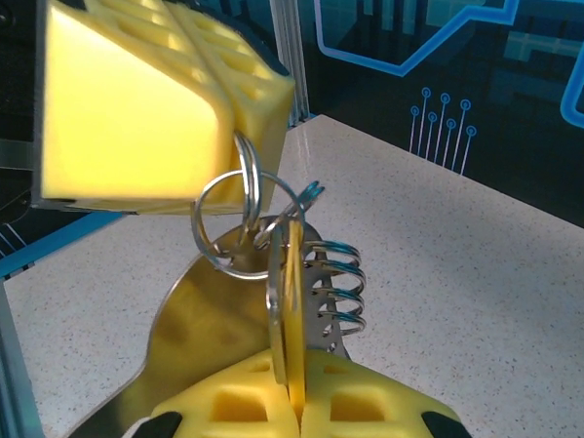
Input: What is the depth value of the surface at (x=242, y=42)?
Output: The surface at (x=242, y=42) sits about 9.7cm away.
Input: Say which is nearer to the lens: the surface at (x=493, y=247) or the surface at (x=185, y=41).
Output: The closer one is the surface at (x=185, y=41).
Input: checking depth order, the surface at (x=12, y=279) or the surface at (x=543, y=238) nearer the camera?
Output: Should be the surface at (x=543, y=238).
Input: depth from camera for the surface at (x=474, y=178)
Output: Somewhere near 64.7cm.
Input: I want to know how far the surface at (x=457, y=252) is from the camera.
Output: Depth: 53.9cm.
